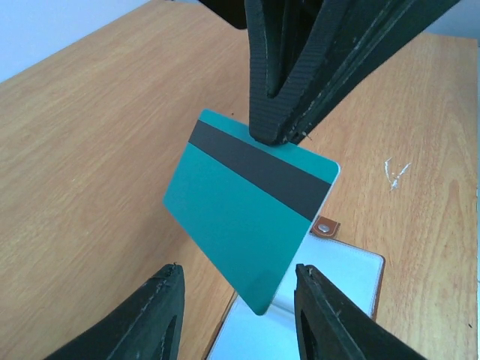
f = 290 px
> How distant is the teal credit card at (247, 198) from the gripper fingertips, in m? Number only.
0.030
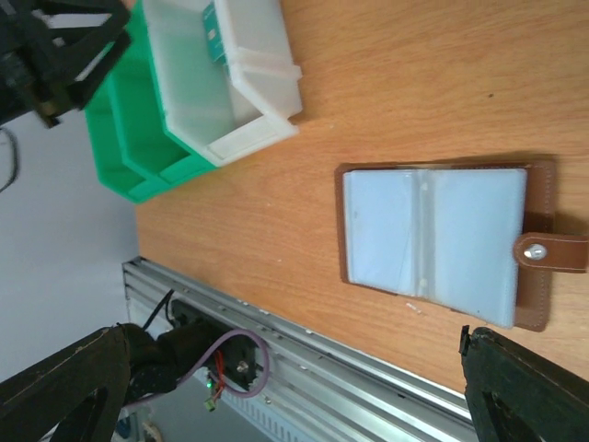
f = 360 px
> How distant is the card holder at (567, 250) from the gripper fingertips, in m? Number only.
0.180
